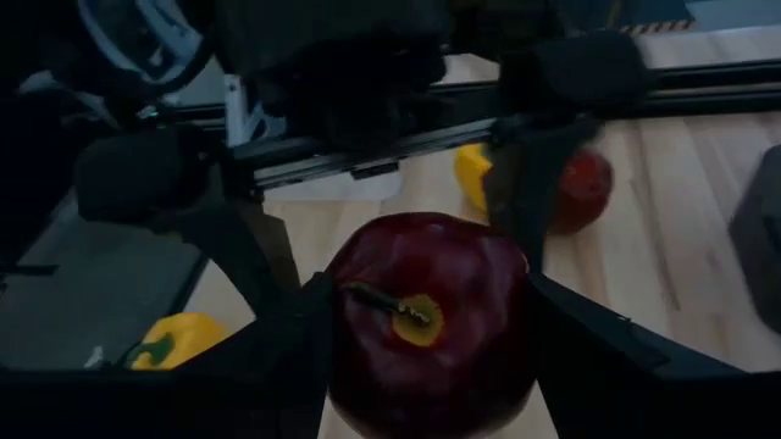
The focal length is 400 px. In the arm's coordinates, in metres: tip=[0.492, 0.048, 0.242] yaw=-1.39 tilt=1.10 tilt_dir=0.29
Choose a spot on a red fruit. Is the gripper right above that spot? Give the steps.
Red fruit: at (583, 189)
Where the gripper would land: (431, 289)
Offset right in the image ≈ 0.120 m
Offset up in the image ≈ 0.185 m
Image right, in the arm's axes = (cos(yaw), sin(yaw)) = (cos(-1.39), sin(-1.39)) = (0.180, -0.984)
Image up, in the arm's axes = (-sin(yaw), cos(yaw)) = (0.984, 0.180)
Move = offset right × image right + offset up × image up = 0.120 × (0.180, -0.984) + 0.185 × (0.984, 0.180) = (0.204, -0.085) m
New position = tip + move = (0.492, 0.048) + (0.204, -0.085) = (0.696, -0.037) m
Length of the move = √(0.204² + (-0.085)²) = 0.221 m
Lined up (within 0.02 m)? 0.221 ≥ 0.02, so no
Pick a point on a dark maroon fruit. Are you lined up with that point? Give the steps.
Dark maroon fruit: at (426, 323)
Where the gripper would land: (431, 289)
Offset right in the image ≈ -0.001 m
Offset up in the image ≈ -0.015 m
Image right, in the arm's axes = (cos(yaw), sin(yaw)) = (cos(-1.39), sin(-1.39)) = (0.180, -0.984)
Image up, in the arm's axes = (-sin(yaw), cos(yaw)) = (0.984, 0.180)
Move = offset right × image right + offset up × image up = -0.001 × (0.180, -0.984) + (-0.015) × (0.984, 0.180) = (-0.015, -0.002) m
New position = tip + move = (0.492, 0.048) + (-0.015, -0.002) = (0.477, 0.046) m
Length of the move = √((-0.015)² + (-0.002)²) = 0.015 m
Lined up (within 0.02 m)? 0.015 < 0.02, so yes
